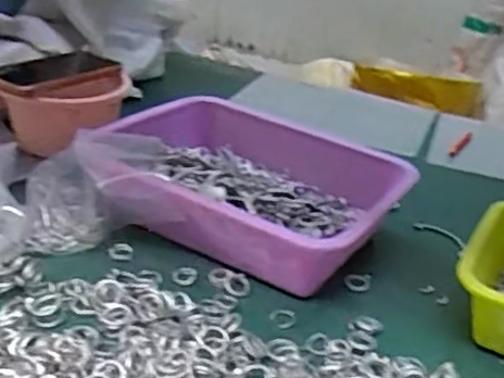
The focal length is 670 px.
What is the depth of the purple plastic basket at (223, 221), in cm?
67.9
